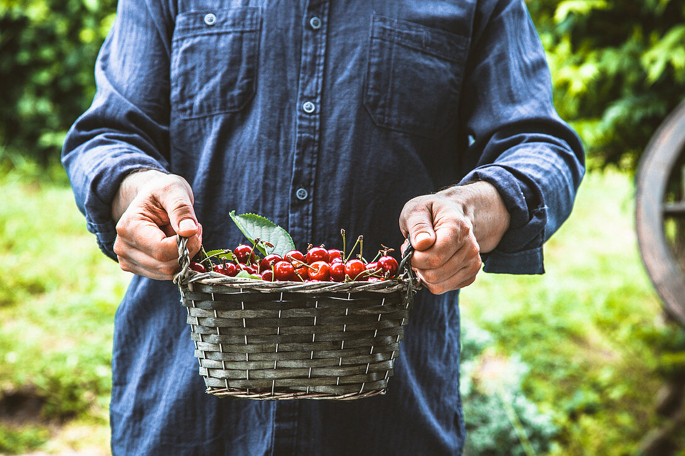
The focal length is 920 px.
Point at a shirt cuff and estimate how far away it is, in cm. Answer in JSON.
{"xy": [520, 222], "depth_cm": 106.5}
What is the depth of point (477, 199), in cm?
102.4
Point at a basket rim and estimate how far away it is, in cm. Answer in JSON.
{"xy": [298, 286], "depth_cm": 90.2}
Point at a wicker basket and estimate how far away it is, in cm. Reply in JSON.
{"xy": [295, 334], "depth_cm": 93.8}
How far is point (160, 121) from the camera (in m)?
1.178
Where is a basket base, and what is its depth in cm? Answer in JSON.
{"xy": [288, 394], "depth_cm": 95.2}
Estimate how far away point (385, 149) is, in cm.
114.0
